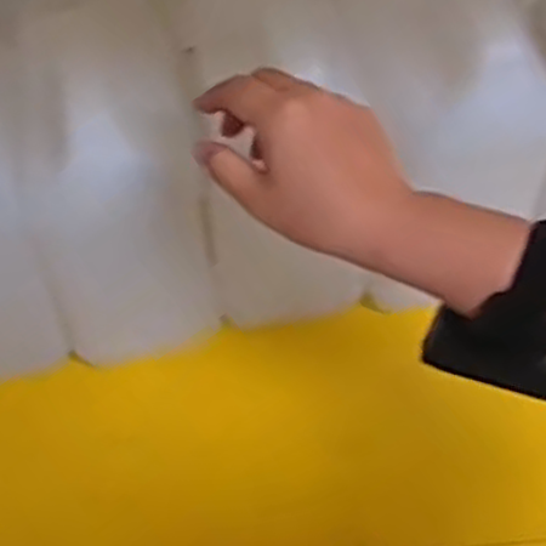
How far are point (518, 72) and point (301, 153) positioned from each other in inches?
7.66

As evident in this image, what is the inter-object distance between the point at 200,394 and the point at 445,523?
21.6cm

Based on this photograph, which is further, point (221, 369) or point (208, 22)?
point (221, 369)

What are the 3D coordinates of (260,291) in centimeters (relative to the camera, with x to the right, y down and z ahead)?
(-1.1, 1.5, 71.8)

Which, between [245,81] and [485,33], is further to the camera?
[485,33]

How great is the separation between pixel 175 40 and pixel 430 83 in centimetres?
19.6

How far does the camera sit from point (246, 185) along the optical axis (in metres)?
0.447

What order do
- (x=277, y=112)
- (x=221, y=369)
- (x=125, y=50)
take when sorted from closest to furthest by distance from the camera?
(x=277, y=112), (x=125, y=50), (x=221, y=369)

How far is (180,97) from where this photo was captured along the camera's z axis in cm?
65.8

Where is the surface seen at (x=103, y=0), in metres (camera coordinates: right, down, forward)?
(-0.124, -0.198, 0.635)

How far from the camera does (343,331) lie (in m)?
0.712

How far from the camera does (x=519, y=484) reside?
0.680m

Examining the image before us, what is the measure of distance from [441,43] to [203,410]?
0.340m

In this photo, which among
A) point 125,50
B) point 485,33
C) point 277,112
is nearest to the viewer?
point 277,112

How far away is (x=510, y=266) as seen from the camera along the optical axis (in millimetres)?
415

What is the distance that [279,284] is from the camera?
0.716m

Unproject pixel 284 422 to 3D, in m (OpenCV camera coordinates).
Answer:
(0.008, 0.120, 0.711)

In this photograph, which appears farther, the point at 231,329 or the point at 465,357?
the point at 231,329

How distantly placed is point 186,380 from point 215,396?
0.028 metres

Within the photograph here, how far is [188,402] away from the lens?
2.373 feet

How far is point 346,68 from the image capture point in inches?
24.55

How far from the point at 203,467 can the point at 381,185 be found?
13.76 inches

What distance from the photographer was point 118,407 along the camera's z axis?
0.721 meters
